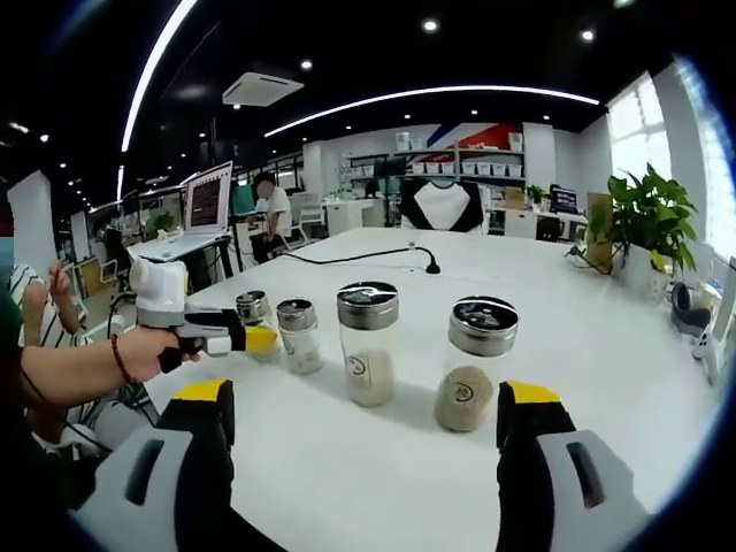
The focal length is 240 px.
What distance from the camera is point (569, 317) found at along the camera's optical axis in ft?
1.055

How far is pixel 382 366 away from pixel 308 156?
6.550 metres

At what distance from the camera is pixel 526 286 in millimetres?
462

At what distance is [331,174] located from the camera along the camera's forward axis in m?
5.913

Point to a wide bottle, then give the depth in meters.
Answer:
(474, 362), 0.152 meters

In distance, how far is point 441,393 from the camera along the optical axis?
0.191 meters

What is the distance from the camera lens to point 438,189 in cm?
128.0

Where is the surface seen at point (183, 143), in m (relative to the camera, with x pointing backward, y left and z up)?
(-3.293, 3.649, 2.658)

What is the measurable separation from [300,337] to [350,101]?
444.7cm

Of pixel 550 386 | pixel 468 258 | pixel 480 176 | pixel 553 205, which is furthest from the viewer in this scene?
pixel 480 176

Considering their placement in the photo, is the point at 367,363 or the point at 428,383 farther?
the point at 428,383

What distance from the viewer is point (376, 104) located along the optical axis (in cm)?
424.6

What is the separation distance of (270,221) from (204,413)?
2458mm

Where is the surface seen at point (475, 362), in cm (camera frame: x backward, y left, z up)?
(-15.1, -7.8, -6.2)

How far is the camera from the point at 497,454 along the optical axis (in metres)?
0.146

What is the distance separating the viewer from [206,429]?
54 mm

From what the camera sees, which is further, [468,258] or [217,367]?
[468,258]

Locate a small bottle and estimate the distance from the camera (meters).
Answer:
(301, 335), 0.256 meters

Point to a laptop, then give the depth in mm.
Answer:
(208,198), 703 mm

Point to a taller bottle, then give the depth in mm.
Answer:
(368, 343), 198 mm

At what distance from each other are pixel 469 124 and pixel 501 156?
3.431 ft
